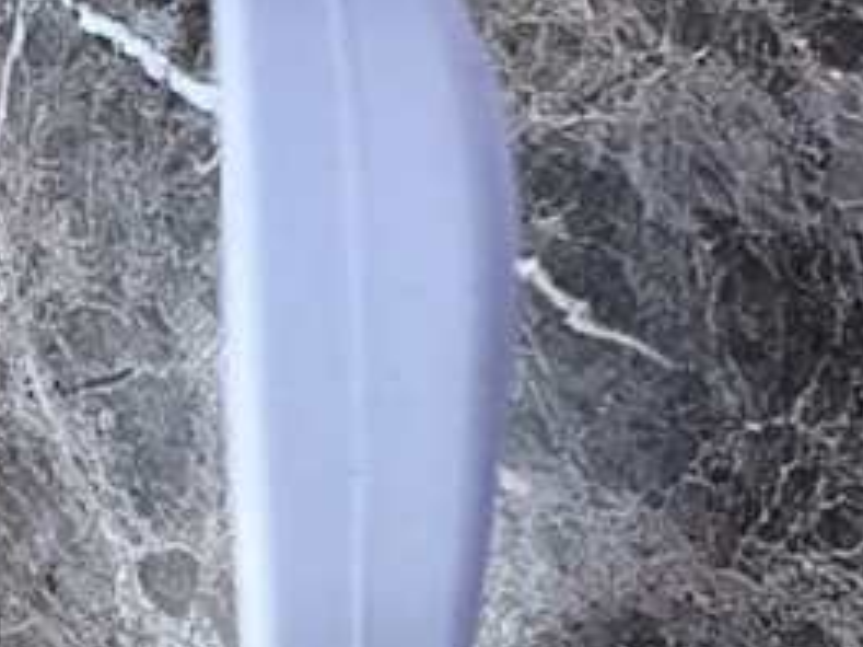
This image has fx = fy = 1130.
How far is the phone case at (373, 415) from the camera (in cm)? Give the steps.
Physical size ≈ 1.2 cm
Edge pixels: (225, 419), (507, 412)
Size in the image = √((507 - 225)² + (419 - 412)²) = 282 px
Depth = focal length · physical size / size in the image = 1130 · 1.2 / 282 = 4.8 cm
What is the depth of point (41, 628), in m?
0.251
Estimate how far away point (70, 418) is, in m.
0.257
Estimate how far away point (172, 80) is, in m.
0.260
